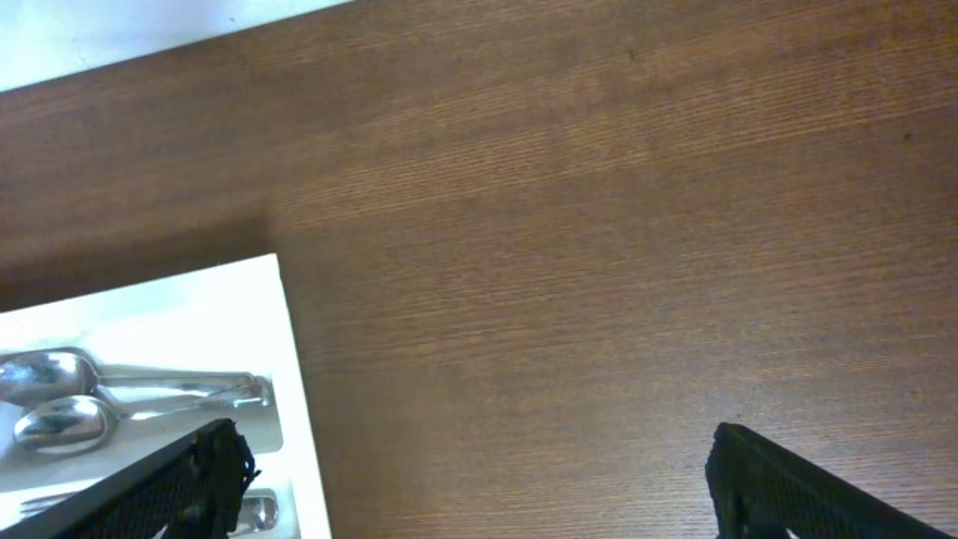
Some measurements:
| fingertips to the spoon near [45, 375] along approach axis | 0.198 meters |
| lateral gap to the spoon near [45, 375] | Left by 0.298 meters |
